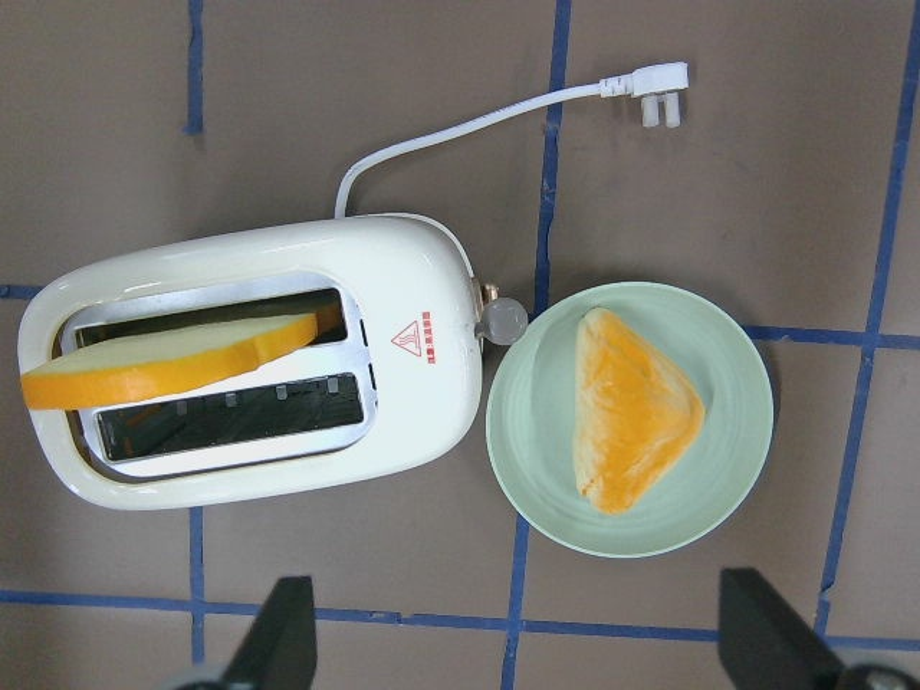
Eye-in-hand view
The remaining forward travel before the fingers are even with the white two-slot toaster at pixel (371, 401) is 169 millimeters.
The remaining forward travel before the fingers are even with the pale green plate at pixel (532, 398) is 322 millimeters.
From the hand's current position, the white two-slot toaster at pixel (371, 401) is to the left.
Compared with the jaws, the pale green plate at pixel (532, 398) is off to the right.
